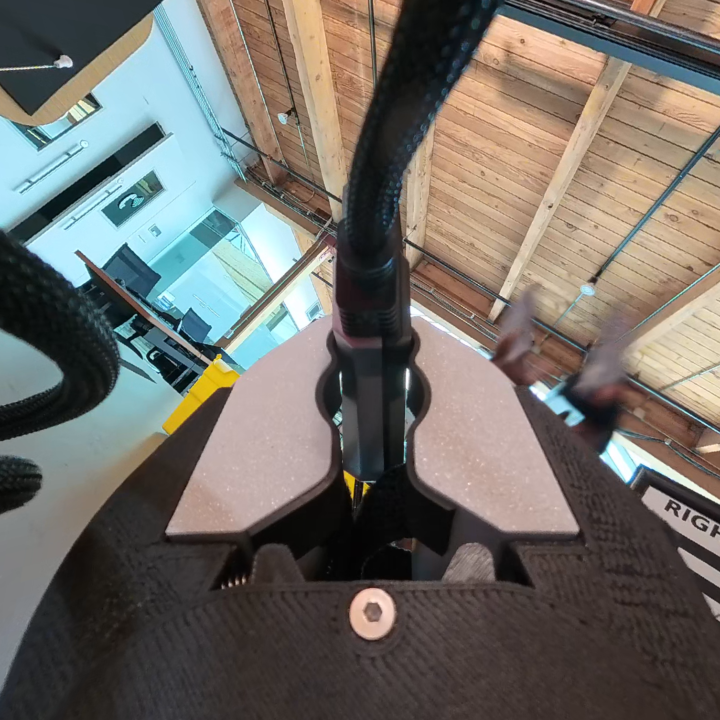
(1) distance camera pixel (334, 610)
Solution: around 0.051 m
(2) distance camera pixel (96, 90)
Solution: around 3.949 m
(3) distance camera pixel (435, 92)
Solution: around 0.049 m
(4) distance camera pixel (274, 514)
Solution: around 0.067 m
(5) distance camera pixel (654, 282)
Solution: around 2.983 m
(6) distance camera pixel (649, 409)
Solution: around 3.980 m
